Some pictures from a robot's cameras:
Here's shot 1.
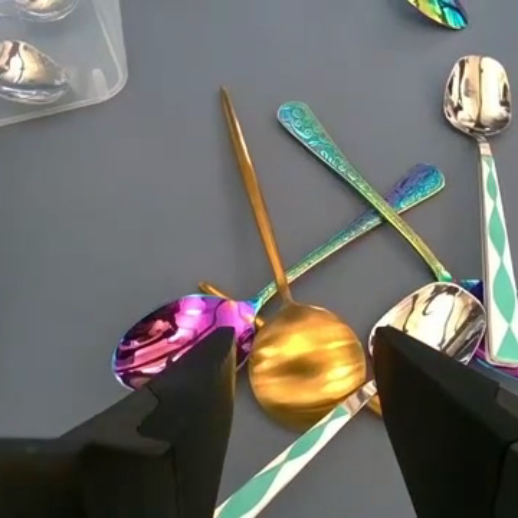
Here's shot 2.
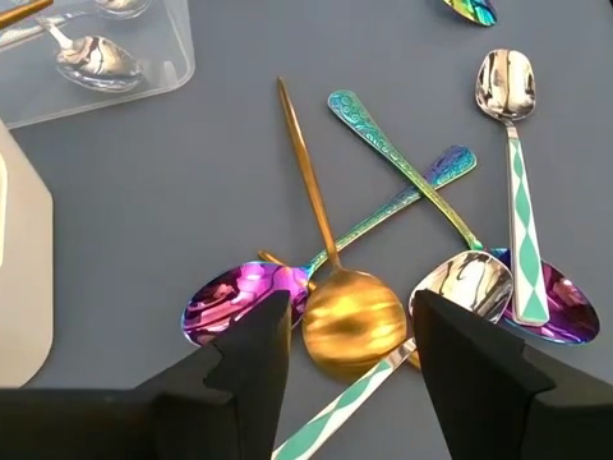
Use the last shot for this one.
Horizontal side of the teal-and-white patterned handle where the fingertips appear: left
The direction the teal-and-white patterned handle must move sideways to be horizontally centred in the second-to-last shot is left.
